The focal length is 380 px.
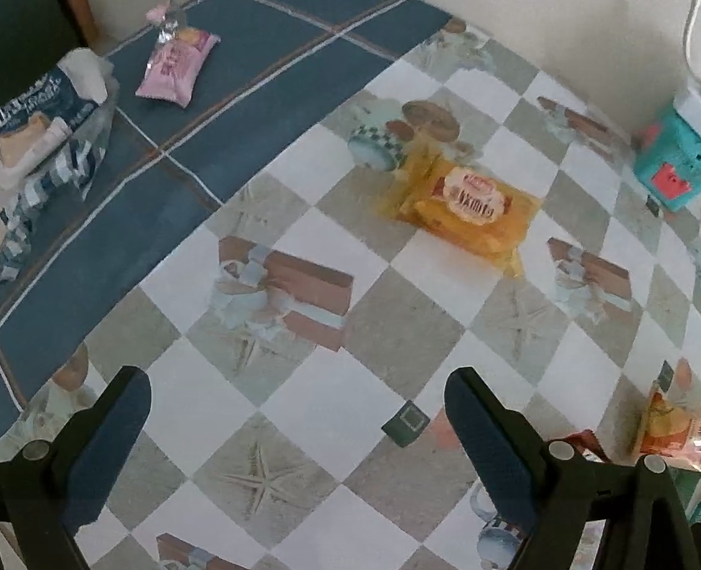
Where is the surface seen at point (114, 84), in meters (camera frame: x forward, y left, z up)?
(0.277, 0.221, 0.193)

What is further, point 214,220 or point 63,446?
point 214,220

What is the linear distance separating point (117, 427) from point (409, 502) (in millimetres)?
182

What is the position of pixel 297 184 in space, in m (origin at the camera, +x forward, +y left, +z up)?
(0.265, 0.037, 0.072)

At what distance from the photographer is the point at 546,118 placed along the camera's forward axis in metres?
0.320

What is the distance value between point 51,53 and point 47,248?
1129mm

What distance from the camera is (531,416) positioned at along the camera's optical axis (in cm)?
22.5

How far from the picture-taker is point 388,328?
0.775 feet

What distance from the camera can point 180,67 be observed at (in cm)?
26.7

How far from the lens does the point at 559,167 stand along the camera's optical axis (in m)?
0.299

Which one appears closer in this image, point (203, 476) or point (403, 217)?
point (203, 476)

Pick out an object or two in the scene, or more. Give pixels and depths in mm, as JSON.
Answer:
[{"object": "blue-and-white bag", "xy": [43, 122], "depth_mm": 230}, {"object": "pink packet", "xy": [176, 59], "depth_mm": 264}, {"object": "yellow snack pack", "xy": [468, 205], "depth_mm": 225}]

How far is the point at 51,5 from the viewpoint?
64.5 centimetres

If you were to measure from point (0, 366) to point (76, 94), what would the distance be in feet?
0.791

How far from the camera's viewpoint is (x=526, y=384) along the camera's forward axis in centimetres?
23.2

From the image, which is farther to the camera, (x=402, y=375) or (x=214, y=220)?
(x=214, y=220)

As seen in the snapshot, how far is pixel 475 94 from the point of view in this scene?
0.318 meters

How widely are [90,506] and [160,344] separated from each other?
6.76 inches
